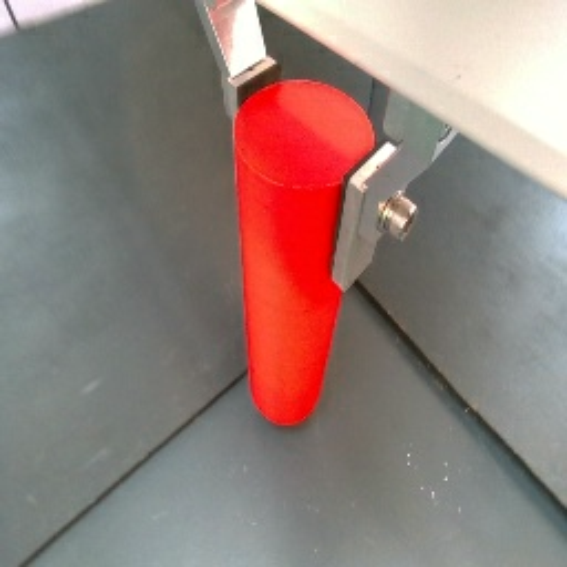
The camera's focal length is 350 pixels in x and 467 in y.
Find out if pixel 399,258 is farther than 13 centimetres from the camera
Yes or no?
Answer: Yes
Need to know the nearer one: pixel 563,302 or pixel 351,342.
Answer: Pixel 563,302
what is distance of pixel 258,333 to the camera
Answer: 17.9 centimetres
